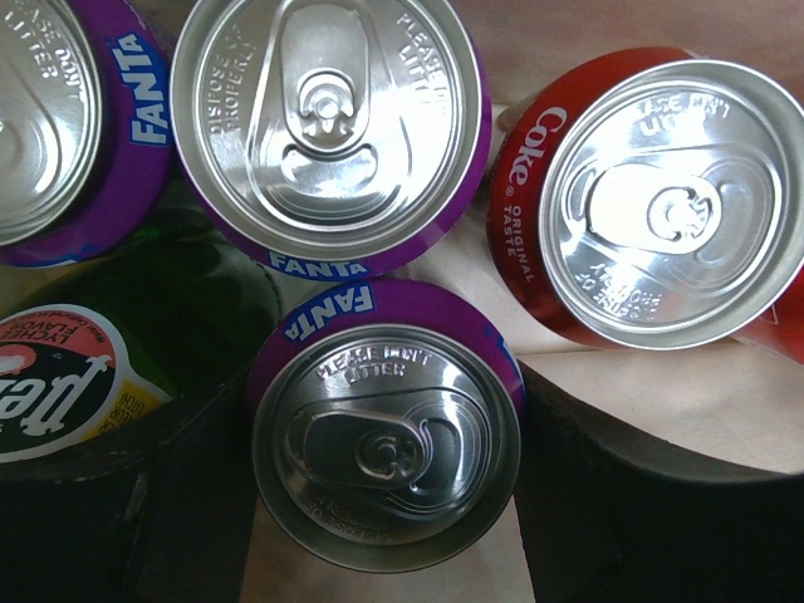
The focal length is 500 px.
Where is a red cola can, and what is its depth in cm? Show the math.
Position in the image: (646, 220)
Endpoints: (646, 48), (646, 348)
Span in the image = 348 − 48 = 300 px
Physical span ≈ 5.7 cm
Distance from the camera = focal length × physical span / span in the image = 500 × 5.7 / 300 = 9.5 cm
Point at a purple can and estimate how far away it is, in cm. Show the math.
Position in the image: (333, 119)
Endpoints: (177, 140), (489, 140)
Span in the image = 489 − 177 = 312 px
Physical span ≈ 5.6 cm
Distance from the camera = focal length × physical span / span in the image = 500 × 5.6 / 312 = 9.0 cm
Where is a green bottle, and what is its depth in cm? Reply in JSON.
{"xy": [155, 325], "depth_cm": 12.4}
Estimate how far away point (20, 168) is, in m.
0.087
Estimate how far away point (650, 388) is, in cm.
20.6
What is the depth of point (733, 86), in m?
0.085
